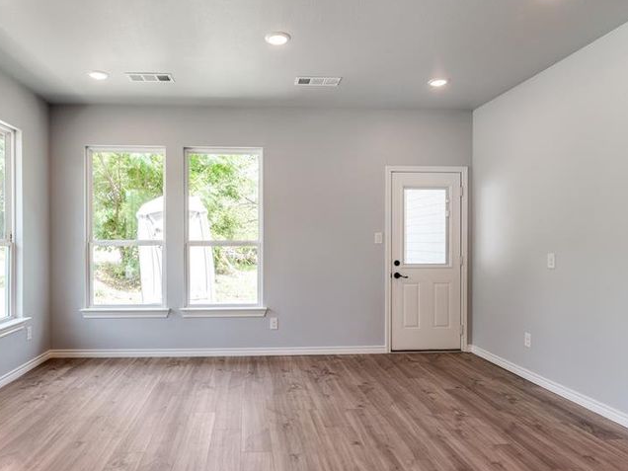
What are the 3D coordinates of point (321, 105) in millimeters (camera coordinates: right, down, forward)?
(54, -1359, 4299)

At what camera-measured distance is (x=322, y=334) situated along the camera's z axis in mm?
4358

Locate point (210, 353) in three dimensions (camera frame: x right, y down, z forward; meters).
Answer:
(-1.12, 1.27, 4.15)

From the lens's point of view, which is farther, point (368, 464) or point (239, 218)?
point (239, 218)

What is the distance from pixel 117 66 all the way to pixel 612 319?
4.13 meters

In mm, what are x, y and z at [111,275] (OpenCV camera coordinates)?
(-2194, 440, 4075)

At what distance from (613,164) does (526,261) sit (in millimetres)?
1097

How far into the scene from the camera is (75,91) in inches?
145

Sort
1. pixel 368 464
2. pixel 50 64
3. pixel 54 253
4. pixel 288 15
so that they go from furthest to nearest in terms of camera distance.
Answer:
pixel 54 253, pixel 50 64, pixel 288 15, pixel 368 464

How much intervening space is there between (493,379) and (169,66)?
12.7 ft

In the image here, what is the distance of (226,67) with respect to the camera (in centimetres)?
328

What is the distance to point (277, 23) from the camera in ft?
8.74

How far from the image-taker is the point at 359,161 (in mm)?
4488

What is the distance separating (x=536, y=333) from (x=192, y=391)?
9.83ft

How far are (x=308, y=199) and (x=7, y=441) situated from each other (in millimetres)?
3265

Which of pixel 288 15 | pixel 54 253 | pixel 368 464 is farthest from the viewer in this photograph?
pixel 54 253

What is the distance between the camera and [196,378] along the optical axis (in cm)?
345

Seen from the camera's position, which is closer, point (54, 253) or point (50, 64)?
point (50, 64)

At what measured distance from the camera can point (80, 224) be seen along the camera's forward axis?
13.1 ft

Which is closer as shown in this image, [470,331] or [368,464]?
[368,464]

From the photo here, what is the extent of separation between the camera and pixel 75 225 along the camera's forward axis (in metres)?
3.99

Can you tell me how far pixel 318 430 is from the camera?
256 centimetres

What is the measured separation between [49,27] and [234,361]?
319cm
